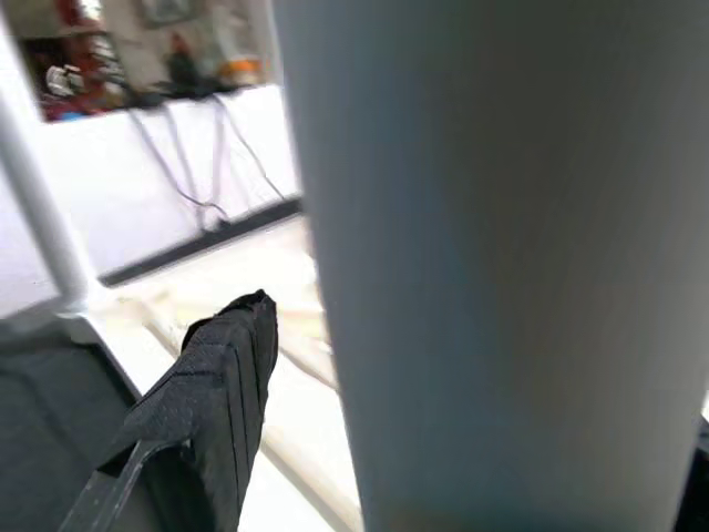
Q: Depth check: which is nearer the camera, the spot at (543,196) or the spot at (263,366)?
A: spot at (543,196)
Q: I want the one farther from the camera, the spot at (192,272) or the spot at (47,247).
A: spot at (192,272)
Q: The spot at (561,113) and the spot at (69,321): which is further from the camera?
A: spot at (69,321)
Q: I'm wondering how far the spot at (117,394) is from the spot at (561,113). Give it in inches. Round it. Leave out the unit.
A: 17
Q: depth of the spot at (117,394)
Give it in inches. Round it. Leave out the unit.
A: 15
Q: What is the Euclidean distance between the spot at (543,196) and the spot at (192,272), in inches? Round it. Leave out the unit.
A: 20
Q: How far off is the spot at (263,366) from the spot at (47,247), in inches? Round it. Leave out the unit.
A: 17
